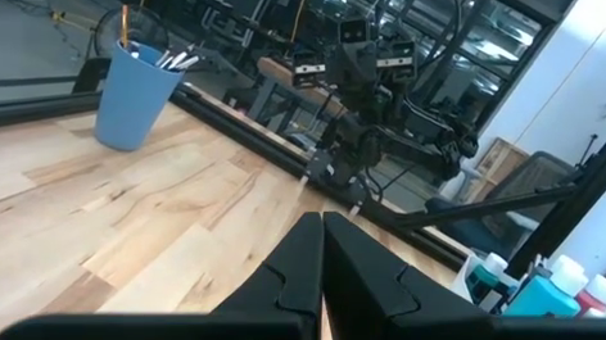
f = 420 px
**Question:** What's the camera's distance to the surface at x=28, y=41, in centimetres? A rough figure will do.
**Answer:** 290 cm

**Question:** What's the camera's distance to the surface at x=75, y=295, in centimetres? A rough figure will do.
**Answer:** 30 cm

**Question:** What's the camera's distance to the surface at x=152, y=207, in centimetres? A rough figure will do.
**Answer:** 45 cm

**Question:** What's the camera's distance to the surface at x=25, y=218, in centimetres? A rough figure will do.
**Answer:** 34 cm

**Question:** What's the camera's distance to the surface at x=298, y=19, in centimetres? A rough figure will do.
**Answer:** 449 cm

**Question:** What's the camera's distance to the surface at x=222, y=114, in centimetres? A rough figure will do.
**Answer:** 82 cm

